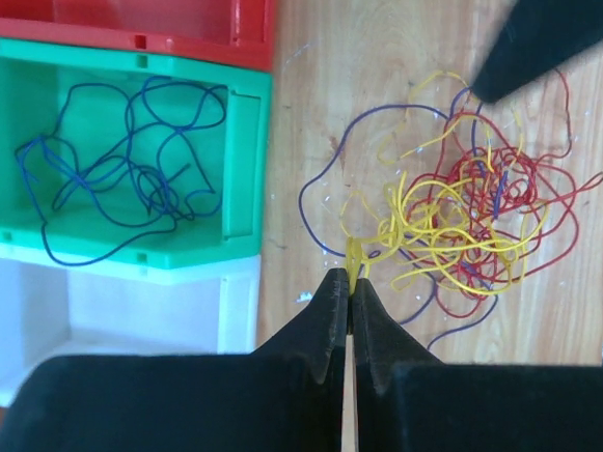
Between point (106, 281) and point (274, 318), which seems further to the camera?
point (106, 281)

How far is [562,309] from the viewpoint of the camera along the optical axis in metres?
0.306

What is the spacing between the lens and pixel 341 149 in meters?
0.316

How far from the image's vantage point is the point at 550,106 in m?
0.277

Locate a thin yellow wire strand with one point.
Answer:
[354, 252]

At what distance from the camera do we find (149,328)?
0.384m

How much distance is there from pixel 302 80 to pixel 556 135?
17.6cm

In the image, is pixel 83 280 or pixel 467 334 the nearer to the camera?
pixel 467 334

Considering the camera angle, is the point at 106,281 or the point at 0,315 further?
the point at 106,281

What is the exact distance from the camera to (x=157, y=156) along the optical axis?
341mm

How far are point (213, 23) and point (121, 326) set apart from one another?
9.86 inches

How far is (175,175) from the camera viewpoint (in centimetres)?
34.2

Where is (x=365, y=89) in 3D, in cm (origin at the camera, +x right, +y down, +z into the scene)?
(4.4, -9.3, 30.3)

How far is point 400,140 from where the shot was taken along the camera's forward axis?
1.001 feet

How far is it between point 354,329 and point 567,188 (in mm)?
258

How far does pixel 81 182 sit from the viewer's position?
355 mm

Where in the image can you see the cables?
(471, 216)

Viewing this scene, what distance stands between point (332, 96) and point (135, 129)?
14.7cm

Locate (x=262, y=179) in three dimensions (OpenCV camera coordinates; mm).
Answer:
(-25, -31, 304)
